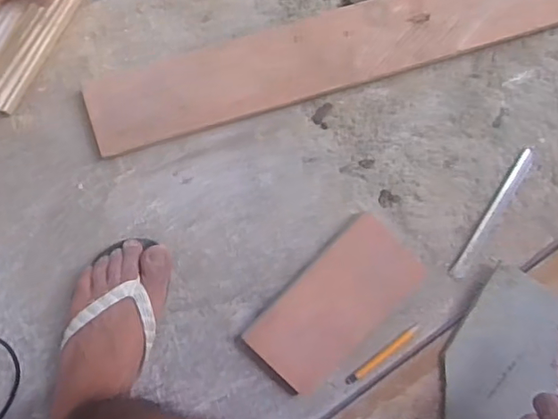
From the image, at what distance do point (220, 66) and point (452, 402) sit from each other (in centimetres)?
46.3

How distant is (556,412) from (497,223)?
229mm

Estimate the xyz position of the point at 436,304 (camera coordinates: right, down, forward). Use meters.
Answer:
(0.183, 0.112, 0.654)

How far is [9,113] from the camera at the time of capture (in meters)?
0.613

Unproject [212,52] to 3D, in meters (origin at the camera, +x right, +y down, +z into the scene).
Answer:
(-0.077, -0.177, 0.616)

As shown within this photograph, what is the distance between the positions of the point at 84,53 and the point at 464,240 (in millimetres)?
501

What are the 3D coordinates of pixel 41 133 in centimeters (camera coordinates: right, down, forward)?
(-27.9, -8.9, 62.5)

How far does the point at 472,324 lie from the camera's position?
63.4 cm

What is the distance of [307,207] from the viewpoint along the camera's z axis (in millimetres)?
637

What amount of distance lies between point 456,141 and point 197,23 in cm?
33.7

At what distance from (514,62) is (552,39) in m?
0.055

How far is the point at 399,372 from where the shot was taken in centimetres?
63.8

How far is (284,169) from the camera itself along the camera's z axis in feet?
2.106

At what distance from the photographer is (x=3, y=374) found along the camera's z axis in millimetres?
606

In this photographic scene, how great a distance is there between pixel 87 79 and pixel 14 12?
140mm

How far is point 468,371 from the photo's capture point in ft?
2.050

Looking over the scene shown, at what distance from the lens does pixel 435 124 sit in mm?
664

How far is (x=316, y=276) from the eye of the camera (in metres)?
0.624
